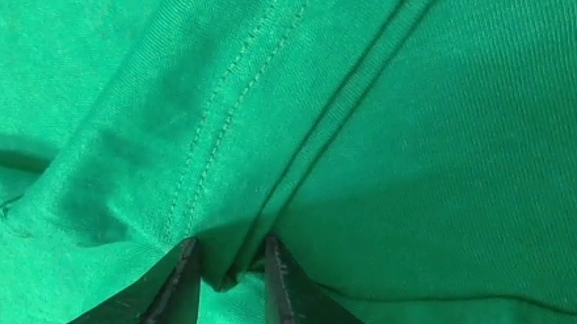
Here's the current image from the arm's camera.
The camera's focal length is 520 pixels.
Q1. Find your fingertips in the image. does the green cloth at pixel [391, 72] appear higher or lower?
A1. Higher.

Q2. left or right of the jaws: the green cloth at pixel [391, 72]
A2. Right.

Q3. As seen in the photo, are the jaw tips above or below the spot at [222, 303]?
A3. Above.

